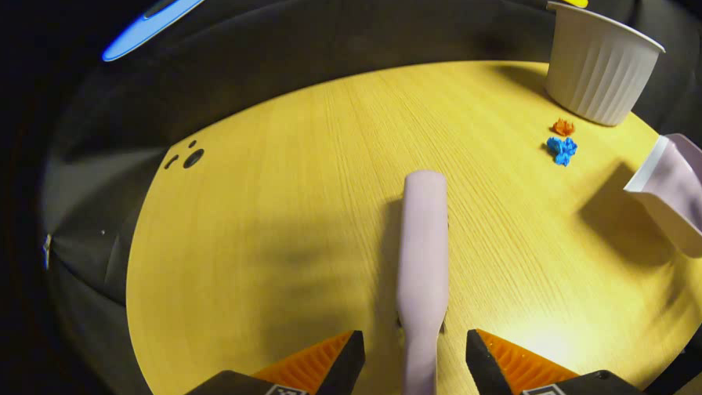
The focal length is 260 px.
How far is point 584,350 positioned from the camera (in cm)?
10.0

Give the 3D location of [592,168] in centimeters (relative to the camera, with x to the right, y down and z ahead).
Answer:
(31.0, -5.7, 21.4)

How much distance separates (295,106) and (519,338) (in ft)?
1.555

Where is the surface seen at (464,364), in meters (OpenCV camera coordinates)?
(0.076, 0.141, 0.133)

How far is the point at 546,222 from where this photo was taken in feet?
0.617

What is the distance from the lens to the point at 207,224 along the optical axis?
0.909 feet

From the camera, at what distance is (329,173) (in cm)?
28.6

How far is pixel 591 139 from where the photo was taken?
0.813ft

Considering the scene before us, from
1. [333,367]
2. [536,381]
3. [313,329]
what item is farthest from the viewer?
[313,329]

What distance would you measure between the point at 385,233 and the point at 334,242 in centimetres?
4.7

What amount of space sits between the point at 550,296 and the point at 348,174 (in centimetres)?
24.7

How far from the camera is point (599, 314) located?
0.373 ft

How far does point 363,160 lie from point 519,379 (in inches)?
10.73

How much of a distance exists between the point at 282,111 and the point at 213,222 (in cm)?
24.7

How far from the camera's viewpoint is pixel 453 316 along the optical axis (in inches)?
6.30

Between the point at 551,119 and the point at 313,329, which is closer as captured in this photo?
the point at 313,329

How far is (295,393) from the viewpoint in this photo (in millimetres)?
62

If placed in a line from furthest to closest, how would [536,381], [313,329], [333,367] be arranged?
[313,329] > [333,367] > [536,381]

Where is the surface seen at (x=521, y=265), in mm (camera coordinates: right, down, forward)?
(143, 64, 169)

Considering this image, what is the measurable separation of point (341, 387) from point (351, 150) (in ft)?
0.903

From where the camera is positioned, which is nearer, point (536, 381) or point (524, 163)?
point (536, 381)

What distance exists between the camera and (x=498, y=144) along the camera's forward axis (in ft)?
0.883

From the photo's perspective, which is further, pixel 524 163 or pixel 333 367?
pixel 524 163
